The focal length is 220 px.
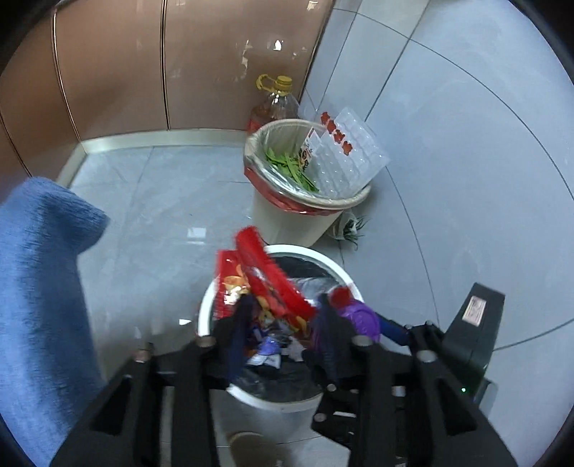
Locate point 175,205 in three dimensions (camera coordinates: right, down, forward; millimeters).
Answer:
(-342, -112, 625)

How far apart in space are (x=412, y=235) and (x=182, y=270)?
1.827 ft

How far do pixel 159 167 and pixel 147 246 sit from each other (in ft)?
1.044

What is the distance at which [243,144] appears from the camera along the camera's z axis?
78.0cm

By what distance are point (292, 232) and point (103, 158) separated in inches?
33.28

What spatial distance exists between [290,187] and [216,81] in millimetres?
478

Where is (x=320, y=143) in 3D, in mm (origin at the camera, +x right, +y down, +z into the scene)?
(79, -213, 444)

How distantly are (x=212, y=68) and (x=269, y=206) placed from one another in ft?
1.552

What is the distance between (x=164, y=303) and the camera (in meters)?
0.492

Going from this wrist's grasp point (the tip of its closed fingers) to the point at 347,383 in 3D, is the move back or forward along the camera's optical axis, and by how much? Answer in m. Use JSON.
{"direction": "back", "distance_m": 0.065}

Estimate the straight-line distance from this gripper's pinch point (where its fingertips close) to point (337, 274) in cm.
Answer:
22.6

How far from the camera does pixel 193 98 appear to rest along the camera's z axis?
22.14 inches

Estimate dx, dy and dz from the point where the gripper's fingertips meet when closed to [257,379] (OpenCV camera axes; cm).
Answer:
(-4.2, 17.6, 15.9)

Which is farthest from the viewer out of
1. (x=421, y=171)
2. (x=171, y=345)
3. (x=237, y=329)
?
(x=171, y=345)

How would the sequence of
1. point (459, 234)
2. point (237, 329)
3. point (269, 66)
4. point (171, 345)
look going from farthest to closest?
point (269, 66)
point (171, 345)
point (459, 234)
point (237, 329)

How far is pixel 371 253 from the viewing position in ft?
1.697

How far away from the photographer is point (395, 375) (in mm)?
64

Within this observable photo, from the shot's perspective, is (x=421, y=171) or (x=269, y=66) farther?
(x=269, y=66)

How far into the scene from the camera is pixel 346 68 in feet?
1.240

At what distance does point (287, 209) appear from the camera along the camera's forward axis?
398 mm

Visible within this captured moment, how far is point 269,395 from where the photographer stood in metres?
0.247

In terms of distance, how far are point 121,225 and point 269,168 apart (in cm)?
51.1

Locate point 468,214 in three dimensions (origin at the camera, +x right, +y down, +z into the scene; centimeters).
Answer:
(28.7, -4.1, 25.2)

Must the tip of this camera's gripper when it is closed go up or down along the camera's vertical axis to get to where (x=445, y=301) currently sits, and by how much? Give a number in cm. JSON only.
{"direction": "down", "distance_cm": 6.8}

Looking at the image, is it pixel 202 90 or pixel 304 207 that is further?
pixel 202 90

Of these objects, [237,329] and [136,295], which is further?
[136,295]

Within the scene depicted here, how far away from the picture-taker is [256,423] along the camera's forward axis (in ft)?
1.303
